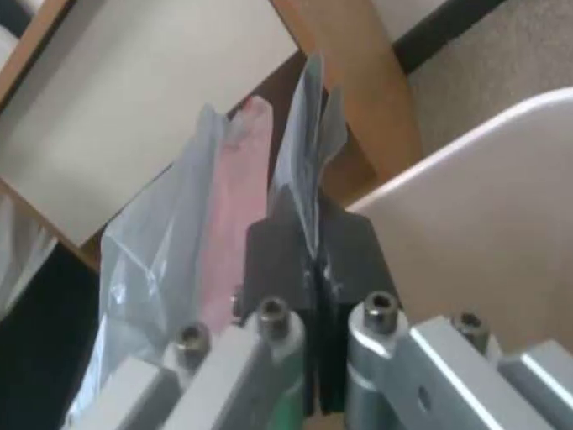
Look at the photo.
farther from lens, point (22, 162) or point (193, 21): point (22, 162)
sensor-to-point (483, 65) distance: 62.0 centimetres
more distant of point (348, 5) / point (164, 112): point (348, 5)
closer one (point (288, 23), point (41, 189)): point (288, 23)
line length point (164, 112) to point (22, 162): 19.4 centimetres
